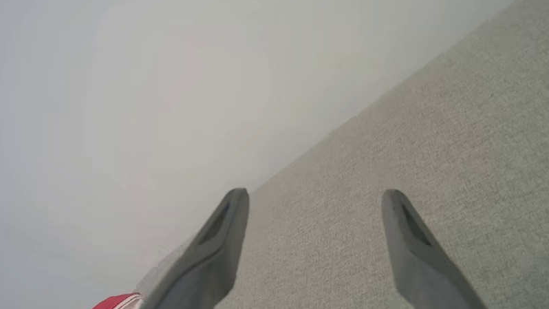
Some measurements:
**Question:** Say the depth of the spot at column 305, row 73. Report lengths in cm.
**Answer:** 55.7 cm.

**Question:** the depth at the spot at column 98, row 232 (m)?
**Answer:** About 0.889 m from the camera.

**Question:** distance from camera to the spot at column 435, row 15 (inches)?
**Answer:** It's roughly 18.5 in from the lens.

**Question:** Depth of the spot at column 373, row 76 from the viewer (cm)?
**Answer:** 54.2 cm or so.

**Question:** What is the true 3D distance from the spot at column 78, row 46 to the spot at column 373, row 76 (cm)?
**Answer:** About 49.0 cm, straight-line.

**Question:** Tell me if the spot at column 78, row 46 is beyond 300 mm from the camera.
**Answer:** yes

